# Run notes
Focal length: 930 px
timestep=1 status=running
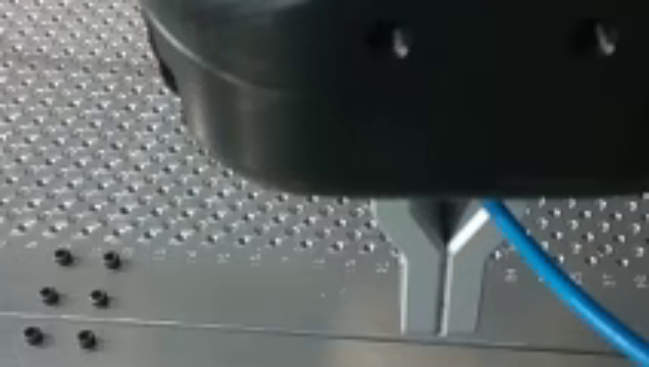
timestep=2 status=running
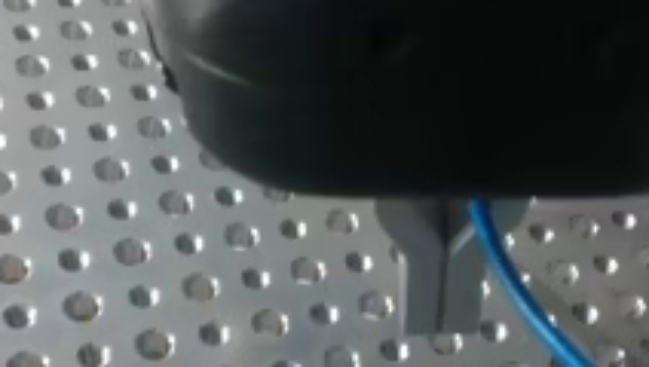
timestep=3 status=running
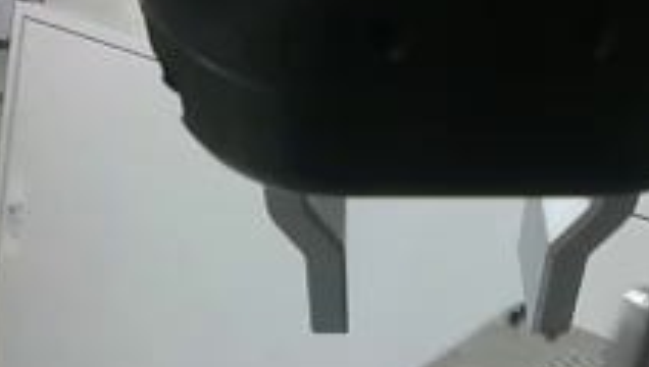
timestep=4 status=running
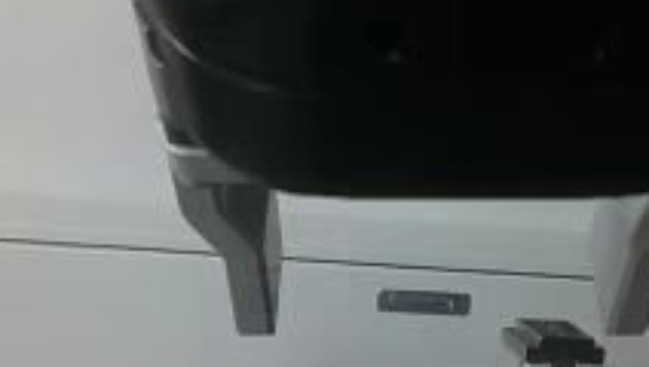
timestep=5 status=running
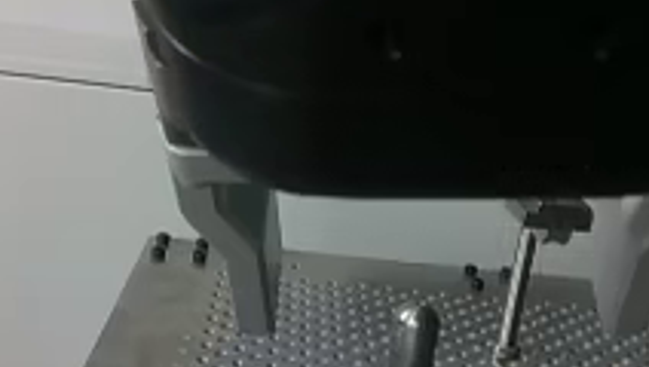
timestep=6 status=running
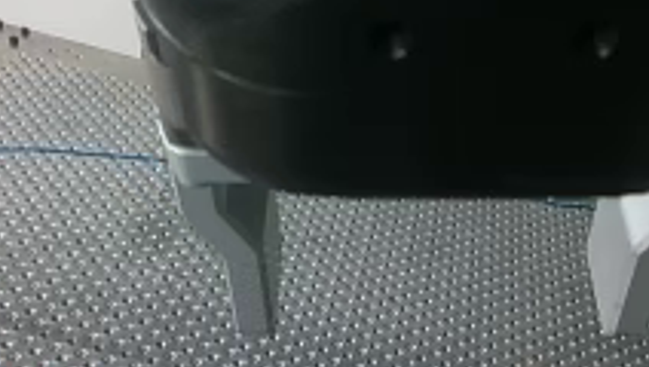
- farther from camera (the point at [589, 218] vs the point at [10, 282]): point at [589, 218]
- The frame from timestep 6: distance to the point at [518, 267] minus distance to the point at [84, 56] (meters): -0.192
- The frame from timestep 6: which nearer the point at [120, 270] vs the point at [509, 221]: point at [120, 270]
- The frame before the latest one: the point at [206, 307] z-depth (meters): 0.607
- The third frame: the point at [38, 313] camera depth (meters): 1.600
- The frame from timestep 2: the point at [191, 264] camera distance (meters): 0.238
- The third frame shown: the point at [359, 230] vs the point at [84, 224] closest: point at [359, 230]
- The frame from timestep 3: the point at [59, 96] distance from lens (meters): 1.540
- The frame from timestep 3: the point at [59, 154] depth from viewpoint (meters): 1.549
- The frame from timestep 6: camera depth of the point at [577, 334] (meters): 0.816
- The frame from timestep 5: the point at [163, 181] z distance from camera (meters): 1.178
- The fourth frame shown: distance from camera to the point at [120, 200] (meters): 1.265
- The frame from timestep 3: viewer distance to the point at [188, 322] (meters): 1.450
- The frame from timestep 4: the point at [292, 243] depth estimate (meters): 1.163
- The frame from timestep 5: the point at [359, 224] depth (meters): 1.172
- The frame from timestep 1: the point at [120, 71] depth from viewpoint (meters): 0.714
